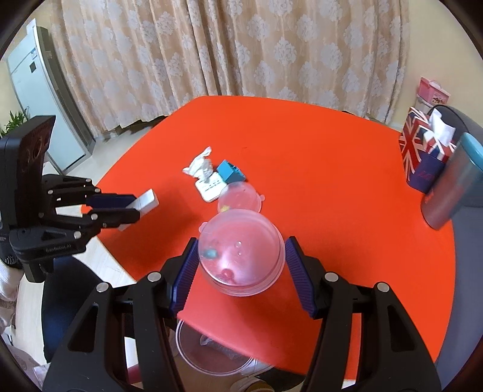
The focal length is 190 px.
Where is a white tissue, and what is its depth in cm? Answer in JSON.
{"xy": [200, 168], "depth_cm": 27.3}
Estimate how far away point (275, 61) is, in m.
0.875
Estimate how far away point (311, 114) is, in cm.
39.8
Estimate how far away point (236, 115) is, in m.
0.430
